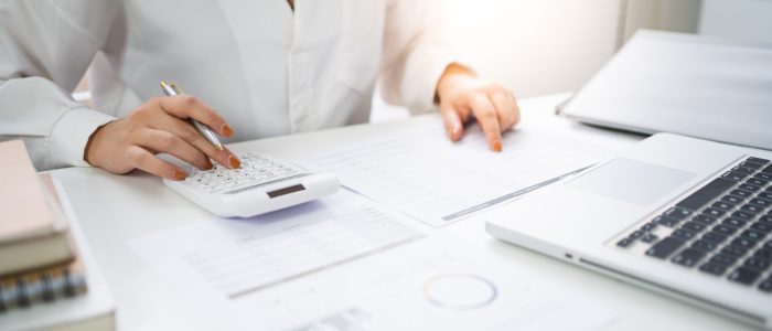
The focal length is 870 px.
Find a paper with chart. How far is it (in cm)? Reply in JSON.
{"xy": [453, 169], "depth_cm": 81.5}
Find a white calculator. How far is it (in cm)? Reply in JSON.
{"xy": [254, 187], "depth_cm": 70.6}
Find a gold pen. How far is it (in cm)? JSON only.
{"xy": [196, 124], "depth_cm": 77.8}
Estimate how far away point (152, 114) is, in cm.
78.5
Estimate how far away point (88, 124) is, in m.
0.82
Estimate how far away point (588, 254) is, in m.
0.60
